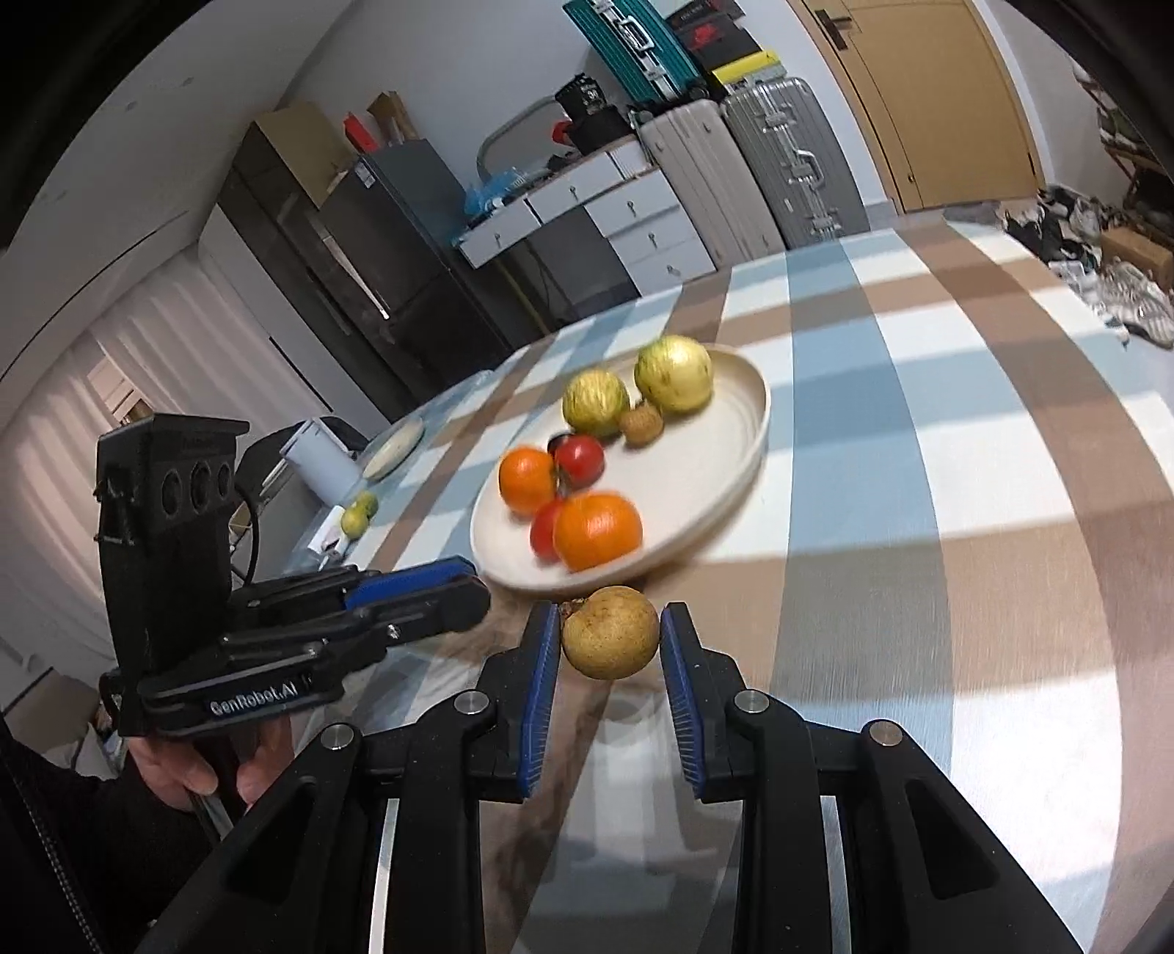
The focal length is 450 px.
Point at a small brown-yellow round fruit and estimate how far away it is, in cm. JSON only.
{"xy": [610, 632], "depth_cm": 12.0}
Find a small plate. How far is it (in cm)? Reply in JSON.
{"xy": [394, 444], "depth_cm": 100.1}
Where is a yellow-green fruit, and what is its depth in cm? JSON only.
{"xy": [358, 514], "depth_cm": 74.8}
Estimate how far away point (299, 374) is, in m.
2.748
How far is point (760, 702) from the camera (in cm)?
7.9
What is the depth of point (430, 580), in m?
0.168
